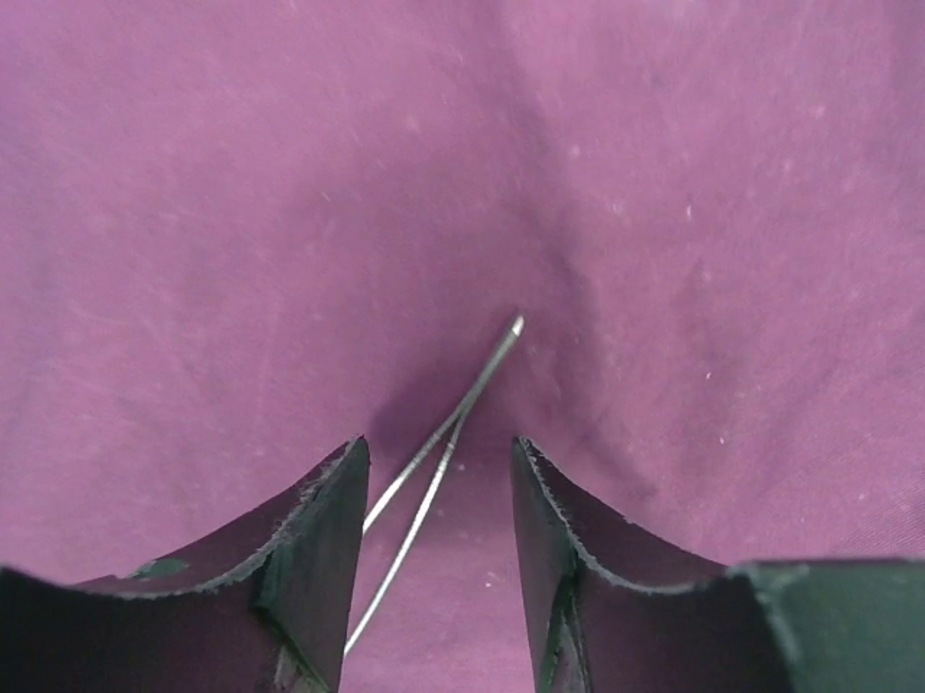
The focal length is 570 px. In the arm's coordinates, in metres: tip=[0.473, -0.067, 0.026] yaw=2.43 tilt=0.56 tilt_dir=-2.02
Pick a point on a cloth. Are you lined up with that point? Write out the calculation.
Cloth: at (216, 215)
Going straight down, the gripper lands at: (445, 434)
Error right in the picture ≈ -0.058 m
Error up in the picture ≈ 0.058 m
Picture right, in the arm's axes = (cos(yaw), sin(yaw)) = (cos(2.43), sin(2.43)) = (-0.757, 0.653)
Picture up, in the arm's axes = (-sin(yaw), cos(yaw)) = (-0.653, -0.757)
Move = error right × picture right + error up × picture up = -0.058 × (-0.757, 0.653) + 0.058 × (-0.653, -0.757) = (0.006, -0.082) m
Target = tip + move = (0.473, -0.067) + (0.006, -0.082) = (0.479, -0.149) m
Distance to move = √(0.006² + (-0.082)²) = 0.082 m
Lined up (within 0.02 m)? 0.082 ≥ 0.02, so no
